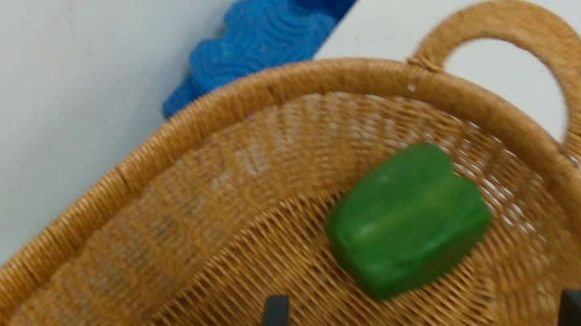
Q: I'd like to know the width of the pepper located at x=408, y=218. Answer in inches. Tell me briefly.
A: Just about 2.9 in.
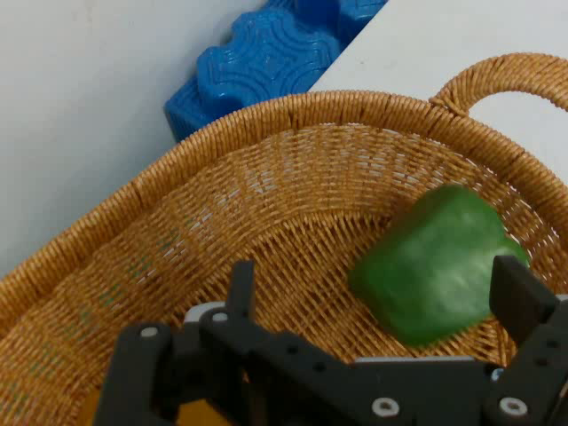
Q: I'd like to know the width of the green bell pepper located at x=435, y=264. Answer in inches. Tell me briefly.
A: Just about 3.2 in.
